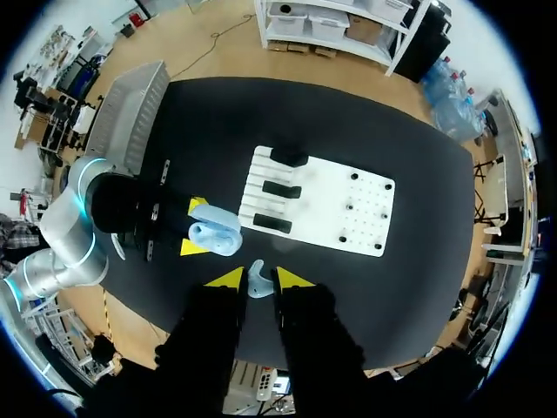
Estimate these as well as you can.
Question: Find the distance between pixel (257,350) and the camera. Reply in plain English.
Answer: I'd estimate 31.9 cm.

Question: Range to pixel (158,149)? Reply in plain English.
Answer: It's roughly 38.1 cm from the lens.

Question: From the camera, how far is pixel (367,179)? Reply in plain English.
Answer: It's about 32.2 cm away.

